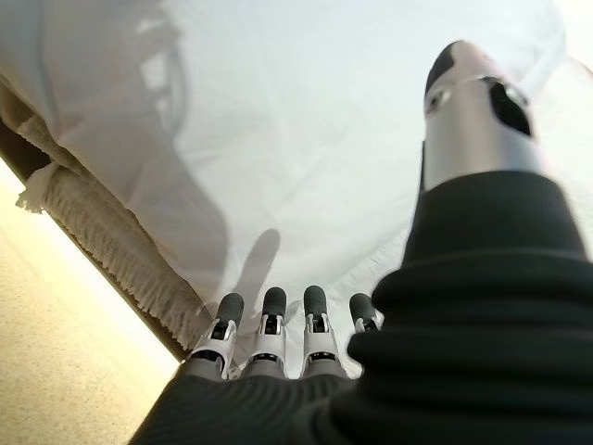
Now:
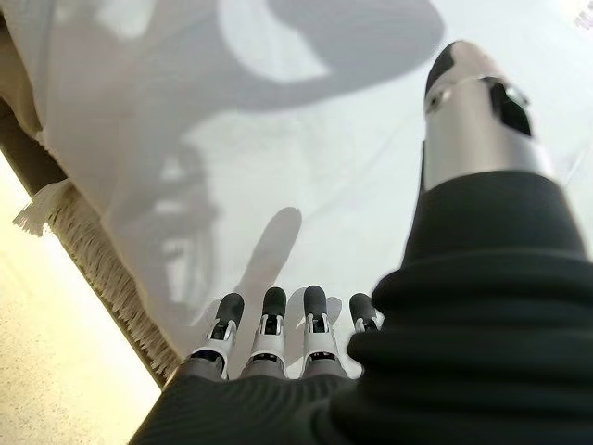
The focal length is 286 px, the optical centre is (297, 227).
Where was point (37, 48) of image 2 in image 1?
[40, 93]
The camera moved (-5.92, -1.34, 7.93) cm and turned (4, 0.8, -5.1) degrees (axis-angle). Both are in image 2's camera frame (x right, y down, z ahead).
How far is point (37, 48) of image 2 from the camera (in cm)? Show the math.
In image 1: (40, 93)
Lens distortion: small
Corrected for the turn = (40, 93) rotated by (-4, -0.8, 5.1) degrees = (53, 93)
Parallax in y = 93 − 48 = 45 px
Pixels from centre = 93 − 227 = -134 px
Depth = (focal length × move down − pixels from centre × move ahead) ÷ parallax = (286 × (-1.34) − (-134) × 7.93) ÷ 45 = (-383.24 − (-1062.62)) ÷ 45 = 679.38 ÷ 45 = 15.1 cm
